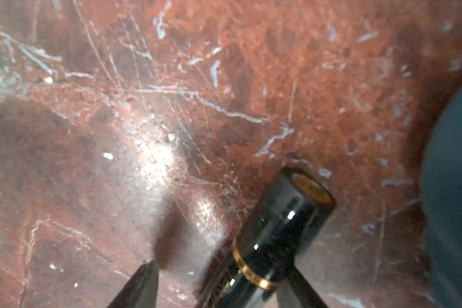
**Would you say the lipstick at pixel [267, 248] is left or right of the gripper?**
right

